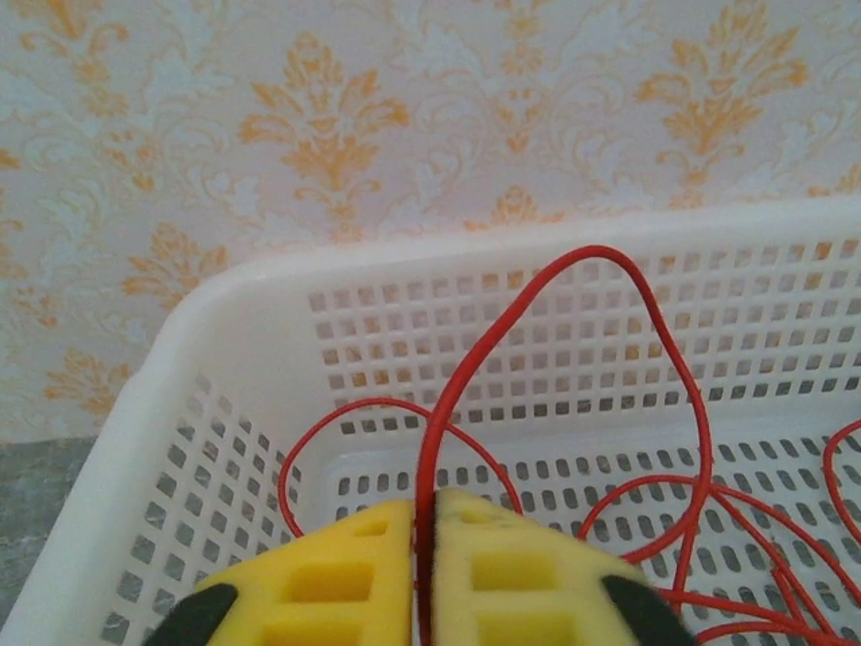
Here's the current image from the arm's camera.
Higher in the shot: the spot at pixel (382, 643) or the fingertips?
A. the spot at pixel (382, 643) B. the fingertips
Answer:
B.
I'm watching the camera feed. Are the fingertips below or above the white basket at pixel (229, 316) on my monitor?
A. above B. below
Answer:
B.
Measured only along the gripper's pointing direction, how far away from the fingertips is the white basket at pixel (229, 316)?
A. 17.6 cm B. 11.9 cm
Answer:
B.
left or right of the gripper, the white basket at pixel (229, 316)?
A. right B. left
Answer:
B.
